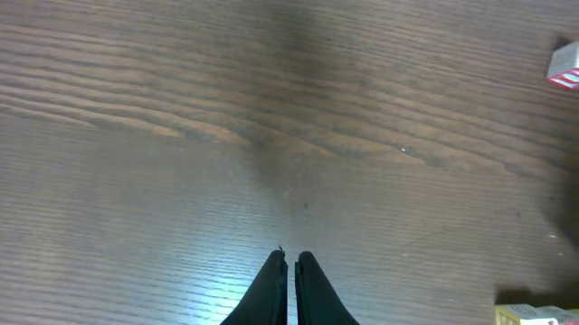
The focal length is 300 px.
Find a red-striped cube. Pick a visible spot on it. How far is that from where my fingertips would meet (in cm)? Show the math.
Where the fingertips would meet: at (288, 266), depth ~ 9.5 cm
Red-striped cube: at (565, 65), depth ~ 27.0 cm
Ahead = object depth - fingertip depth = 27.0 - 9.5 = 17.5 cm
Right of the fingertips ~ 25.5 cm
Down from the fingertips ~ -12.4 cm
Total distance = sqrt(ahead**2 + right**2 + down**2) = sqrt(17.5**2 + 25.5**2 + (-12.4)**2) = 33.3 cm
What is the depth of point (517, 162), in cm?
27.9
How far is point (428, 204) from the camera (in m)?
0.269
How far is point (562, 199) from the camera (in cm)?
27.9
